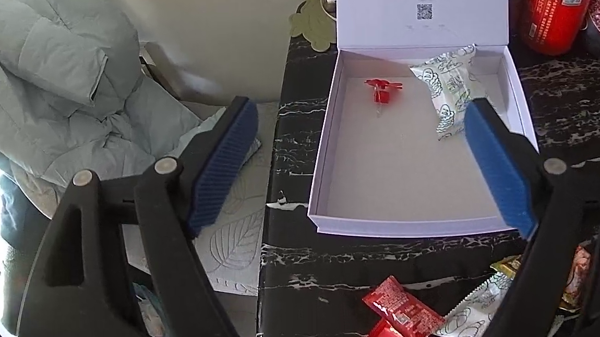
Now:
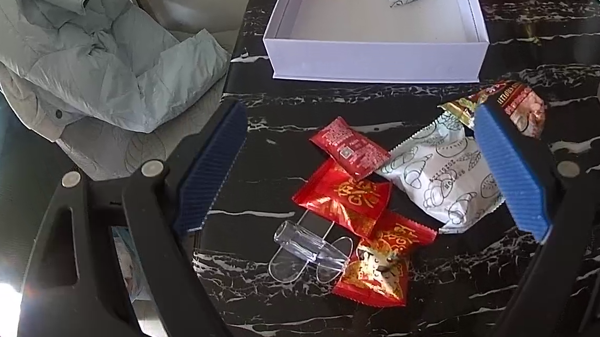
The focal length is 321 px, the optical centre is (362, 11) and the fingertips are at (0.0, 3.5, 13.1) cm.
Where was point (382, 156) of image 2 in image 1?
[437, 321]
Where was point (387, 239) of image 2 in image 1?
out of view
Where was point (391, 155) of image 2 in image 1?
[445, 319]
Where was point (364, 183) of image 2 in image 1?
out of view
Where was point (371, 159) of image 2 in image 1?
[426, 325]
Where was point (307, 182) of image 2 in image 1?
out of view
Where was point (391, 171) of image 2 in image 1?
[445, 334]
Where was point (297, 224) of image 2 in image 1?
out of view
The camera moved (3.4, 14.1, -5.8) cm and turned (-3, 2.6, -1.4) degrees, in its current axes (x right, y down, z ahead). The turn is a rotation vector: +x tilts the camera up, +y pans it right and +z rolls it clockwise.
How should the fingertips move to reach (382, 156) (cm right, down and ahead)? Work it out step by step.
In image 1: (437, 321)
Lens distortion: too large to triangulate
Estimated depth ~ 24.6 cm
Right of the camera ~ 1.7 cm
Down from the camera ~ 12.0 cm
From the fingertips = (right, down, depth) - fingertips = (1.7, 12.0, 24.6) - (0.0, 3.5, 13.1) = (1.7, 8.5, 11.5) cm
Between the fingers? no
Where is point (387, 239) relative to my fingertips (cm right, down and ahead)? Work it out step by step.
In image 1: out of view, so can't triangulate
Estimated depth ~ 19.3 cm
Right of the camera ~ 1.9 cm
Down from the camera ~ 16.9 cm
From the fingertips = (right, down, depth) - fingertips = (1.9, 16.9, 19.3) - (0.0, 3.5, 13.1) = (1.9, 13.4, 6.2) cm
Between the fingers? no
